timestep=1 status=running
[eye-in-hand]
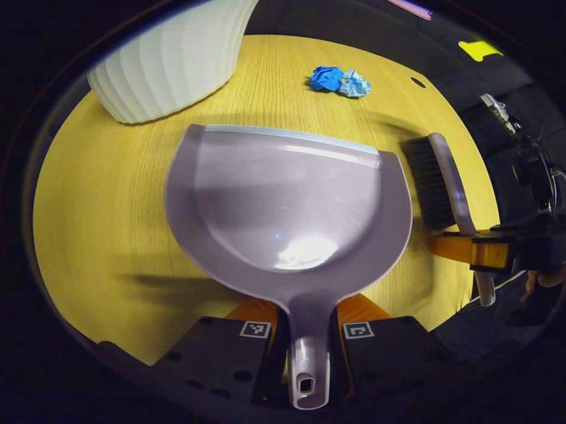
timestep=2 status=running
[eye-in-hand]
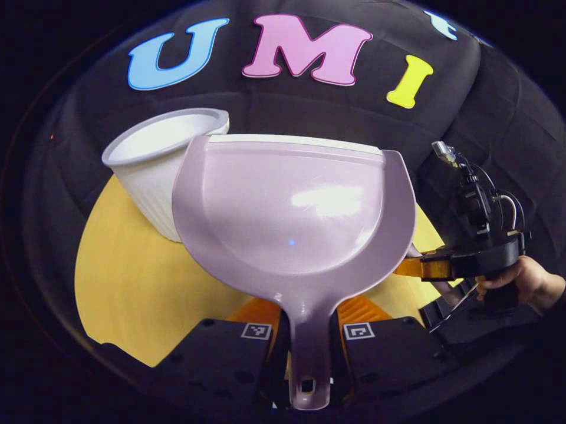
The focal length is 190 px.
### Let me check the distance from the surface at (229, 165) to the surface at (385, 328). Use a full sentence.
The estimated distance from the surface at (385, 328) to the surface at (229, 165) is 15.8 cm.

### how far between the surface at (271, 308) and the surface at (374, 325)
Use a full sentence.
The surface at (374, 325) lies at a distance from the surface at (271, 308) of about 6.1 cm.

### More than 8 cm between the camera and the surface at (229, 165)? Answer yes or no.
Yes.

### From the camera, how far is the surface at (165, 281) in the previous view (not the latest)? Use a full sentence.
Measured from the camera, the surface at (165, 281) in the previous view (not the latest) is 12.9 cm away.

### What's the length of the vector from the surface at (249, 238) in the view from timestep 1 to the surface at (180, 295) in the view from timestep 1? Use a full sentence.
Measured point to point, the surface at (249, 238) in the view from timestep 1 and the surface at (180, 295) in the view from timestep 1 are 8.7 cm apart.

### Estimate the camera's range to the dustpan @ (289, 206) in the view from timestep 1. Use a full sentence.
The camera sees the dustpan @ (289, 206) in the view from timestep 1 at a depth of 14.9 cm.

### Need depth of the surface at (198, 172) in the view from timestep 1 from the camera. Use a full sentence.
The range from the camera to the surface at (198, 172) in the view from timestep 1 is 14.1 cm.

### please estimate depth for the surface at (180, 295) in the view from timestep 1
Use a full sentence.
The distance between the lens and the surface at (180, 295) in the view from timestep 1 is 13.0 cm.

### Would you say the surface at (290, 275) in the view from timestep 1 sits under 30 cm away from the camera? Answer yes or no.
Yes.

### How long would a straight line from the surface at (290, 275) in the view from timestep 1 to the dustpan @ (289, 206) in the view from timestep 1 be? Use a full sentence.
Measured in 3D, the distance from the surface at (290, 275) in the view from timestep 1 to the dustpan @ (289, 206) in the view from timestep 1 is 6.1 cm.

